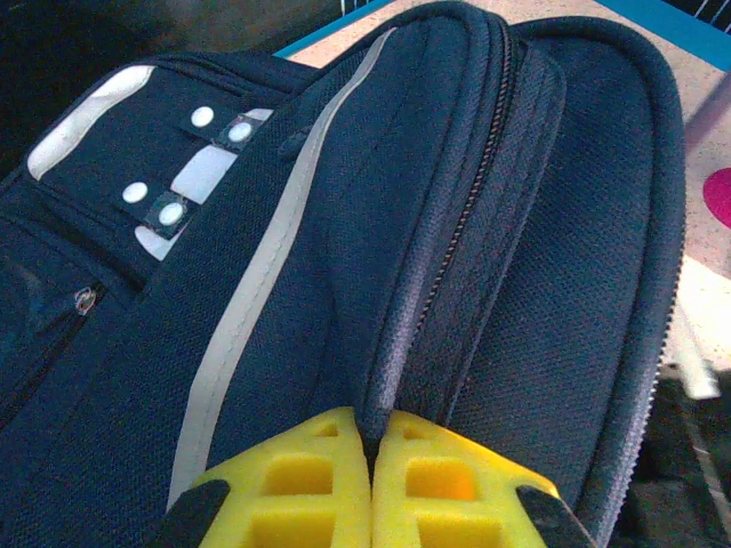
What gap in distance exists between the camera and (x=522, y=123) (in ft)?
0.31

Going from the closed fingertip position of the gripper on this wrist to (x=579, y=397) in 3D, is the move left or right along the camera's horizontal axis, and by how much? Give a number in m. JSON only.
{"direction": "right", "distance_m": 0.037}

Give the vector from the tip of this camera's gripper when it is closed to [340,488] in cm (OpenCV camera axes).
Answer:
(-0.5, -0.4, -3.1)

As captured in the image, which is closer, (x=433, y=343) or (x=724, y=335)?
(x=433, y=343)

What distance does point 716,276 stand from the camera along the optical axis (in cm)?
34.1

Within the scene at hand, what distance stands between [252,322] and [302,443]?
0.176 feet

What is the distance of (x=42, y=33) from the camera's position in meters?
0.34

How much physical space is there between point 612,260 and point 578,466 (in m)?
0.04

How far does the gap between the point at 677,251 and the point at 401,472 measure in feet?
0.21

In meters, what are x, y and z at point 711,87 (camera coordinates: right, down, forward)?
(0.346, -0.186, 0.440)

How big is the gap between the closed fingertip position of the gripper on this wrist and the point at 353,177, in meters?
0.06

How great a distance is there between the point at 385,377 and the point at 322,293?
0.04m

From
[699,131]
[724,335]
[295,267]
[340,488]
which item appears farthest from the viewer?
[699,131]

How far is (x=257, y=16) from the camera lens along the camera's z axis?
0.44 m

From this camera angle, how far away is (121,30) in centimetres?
36.8

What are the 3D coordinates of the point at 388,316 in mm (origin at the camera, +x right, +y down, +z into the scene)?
(4, 8, 81)

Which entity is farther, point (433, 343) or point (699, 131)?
point (699, 131)

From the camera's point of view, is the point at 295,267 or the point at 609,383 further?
the point at 295,267

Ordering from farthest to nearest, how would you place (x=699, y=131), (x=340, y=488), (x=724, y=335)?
(x=699, y=131), (x=724, y=335), (x=340, y=488)

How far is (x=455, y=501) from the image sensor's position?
5.9cm

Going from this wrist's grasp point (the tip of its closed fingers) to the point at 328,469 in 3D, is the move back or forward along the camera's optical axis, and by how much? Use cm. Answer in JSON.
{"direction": "back", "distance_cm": 2.4}

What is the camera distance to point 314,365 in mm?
113

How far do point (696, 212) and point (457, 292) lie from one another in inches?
15.18

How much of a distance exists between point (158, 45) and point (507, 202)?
0.42m

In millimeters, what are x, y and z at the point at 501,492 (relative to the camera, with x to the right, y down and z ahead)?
(19, 30, 61)

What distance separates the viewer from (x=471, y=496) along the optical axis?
0.07 metres

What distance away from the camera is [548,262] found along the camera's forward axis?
0.09 m
